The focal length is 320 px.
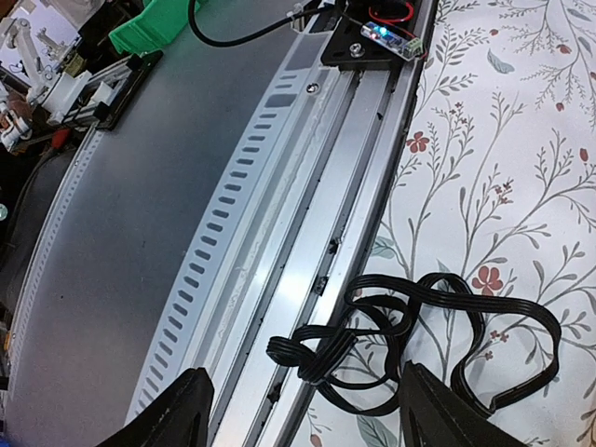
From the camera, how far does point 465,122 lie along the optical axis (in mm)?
171

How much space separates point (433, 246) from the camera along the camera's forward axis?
0.510 feet

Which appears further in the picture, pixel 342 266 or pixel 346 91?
pixel 346 91

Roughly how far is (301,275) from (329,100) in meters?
0.131

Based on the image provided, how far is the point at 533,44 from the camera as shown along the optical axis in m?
0.164

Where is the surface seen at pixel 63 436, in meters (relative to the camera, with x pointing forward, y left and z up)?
(0.235, 0.270, -0.246)

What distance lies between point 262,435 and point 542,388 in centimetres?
15.2

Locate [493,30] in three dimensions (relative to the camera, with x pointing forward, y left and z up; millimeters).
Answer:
(184, -151, 149)

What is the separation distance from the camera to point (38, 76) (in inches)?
21.45

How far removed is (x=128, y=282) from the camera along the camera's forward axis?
259mm

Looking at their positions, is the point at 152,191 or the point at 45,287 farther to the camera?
the point at 45,287

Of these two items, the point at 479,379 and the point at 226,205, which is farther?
the point at 226,205

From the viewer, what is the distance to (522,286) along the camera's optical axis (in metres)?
0.126

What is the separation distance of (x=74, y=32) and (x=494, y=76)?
3.149m

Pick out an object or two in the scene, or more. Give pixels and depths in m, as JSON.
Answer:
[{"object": "metal rail", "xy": [308, 242], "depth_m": 0.190}]

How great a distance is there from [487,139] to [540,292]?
9.3 cm

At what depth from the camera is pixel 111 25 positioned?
199.4 cm

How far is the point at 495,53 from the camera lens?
6.96 inches
